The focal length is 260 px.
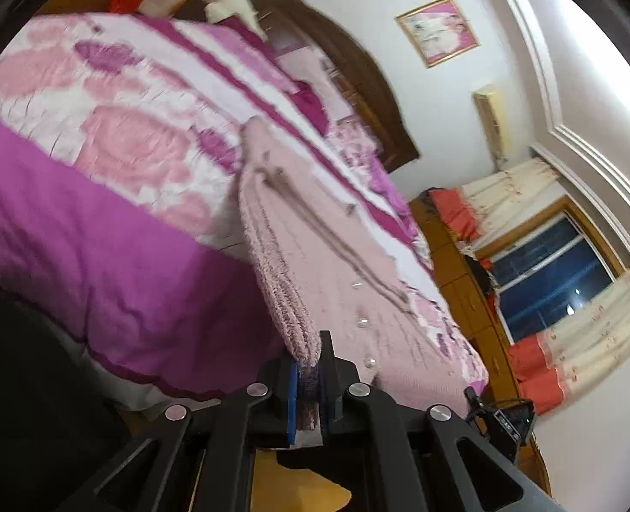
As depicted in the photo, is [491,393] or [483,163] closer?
[491,393]

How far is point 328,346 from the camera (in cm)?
10.2

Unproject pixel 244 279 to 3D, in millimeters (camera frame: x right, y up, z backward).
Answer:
(-59, -19, -213)

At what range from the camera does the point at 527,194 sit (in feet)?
7.00

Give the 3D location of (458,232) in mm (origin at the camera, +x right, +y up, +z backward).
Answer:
(1463, 262, -2384)

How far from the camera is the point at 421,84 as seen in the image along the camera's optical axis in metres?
1.85

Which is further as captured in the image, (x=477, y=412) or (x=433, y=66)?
(x=433, y=66)

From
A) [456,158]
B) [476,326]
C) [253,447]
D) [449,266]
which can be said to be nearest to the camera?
[253,447]

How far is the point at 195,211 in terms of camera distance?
203 mm

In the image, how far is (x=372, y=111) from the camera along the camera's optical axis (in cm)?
197.4

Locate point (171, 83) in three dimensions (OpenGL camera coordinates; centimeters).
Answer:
(-19.8, 24.7, -26.8)

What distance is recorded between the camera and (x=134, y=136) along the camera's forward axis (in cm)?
17.3

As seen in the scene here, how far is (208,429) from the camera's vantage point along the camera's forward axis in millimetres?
59

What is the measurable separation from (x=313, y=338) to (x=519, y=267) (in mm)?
2879

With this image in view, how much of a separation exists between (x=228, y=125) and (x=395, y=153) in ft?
7.46

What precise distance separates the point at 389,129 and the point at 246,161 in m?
2.21

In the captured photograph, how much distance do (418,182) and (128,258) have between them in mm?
2862

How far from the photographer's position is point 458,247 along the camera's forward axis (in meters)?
2.17

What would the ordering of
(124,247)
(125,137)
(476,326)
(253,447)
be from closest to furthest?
(253,447)
(124,247)
(125,137)
(476,326)

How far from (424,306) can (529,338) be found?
1.80 meters

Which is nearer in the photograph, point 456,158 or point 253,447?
point 253,447

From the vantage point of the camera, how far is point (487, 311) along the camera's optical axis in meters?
1.66

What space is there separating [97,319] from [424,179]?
9.565ft
